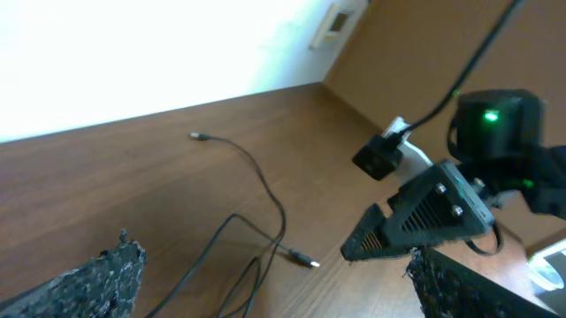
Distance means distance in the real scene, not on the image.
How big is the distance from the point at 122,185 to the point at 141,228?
7.3cm

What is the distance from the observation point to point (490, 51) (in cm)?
75.0

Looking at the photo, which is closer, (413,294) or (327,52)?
(413,294)

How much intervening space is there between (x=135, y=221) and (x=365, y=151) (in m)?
0.29

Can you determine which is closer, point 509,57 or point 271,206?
point 271,206

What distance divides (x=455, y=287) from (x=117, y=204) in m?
0.39

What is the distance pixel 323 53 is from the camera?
0.90 metres

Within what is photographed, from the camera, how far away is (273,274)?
39.2cm

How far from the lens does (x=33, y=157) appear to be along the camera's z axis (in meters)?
0.36

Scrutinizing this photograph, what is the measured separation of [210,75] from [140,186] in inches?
10.67

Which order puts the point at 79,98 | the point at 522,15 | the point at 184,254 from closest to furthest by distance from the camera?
the point at 184,254 < the point at 79,98 < the point at 522,15

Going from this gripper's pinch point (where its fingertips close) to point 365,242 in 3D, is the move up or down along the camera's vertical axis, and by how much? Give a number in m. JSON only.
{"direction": "down", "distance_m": 0.055}

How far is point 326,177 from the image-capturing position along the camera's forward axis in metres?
0.62

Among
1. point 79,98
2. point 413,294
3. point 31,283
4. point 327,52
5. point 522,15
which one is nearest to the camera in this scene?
point 31,283

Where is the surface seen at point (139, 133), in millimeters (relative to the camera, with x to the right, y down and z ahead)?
(-237, -42, 468)

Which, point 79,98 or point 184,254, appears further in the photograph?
point 79,98

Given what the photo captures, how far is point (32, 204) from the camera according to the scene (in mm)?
319

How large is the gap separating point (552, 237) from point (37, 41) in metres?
1.17

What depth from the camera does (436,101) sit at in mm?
861

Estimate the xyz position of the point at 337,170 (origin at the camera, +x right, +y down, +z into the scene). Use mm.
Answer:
(122, 26, 657)

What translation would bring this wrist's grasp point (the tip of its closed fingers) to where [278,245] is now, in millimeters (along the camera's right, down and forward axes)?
(-8, 95, 336)

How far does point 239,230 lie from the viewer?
42.0cm

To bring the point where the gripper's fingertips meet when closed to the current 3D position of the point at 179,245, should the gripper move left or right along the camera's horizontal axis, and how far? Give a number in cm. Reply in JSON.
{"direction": "left", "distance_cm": 13.1}

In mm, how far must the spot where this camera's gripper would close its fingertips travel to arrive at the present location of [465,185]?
207

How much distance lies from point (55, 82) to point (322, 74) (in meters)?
0.80

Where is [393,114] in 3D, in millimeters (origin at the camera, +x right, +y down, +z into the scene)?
(361, -149, 946)

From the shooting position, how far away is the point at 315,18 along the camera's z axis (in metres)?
0.72
